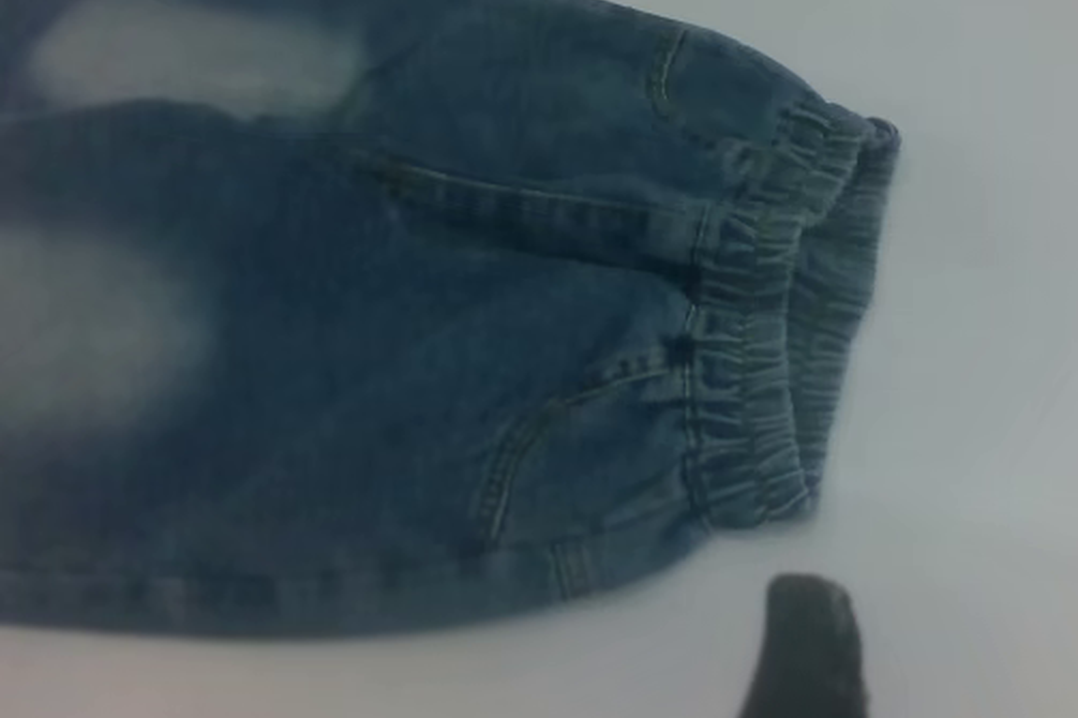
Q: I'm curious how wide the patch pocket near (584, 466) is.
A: 80 millimeters.
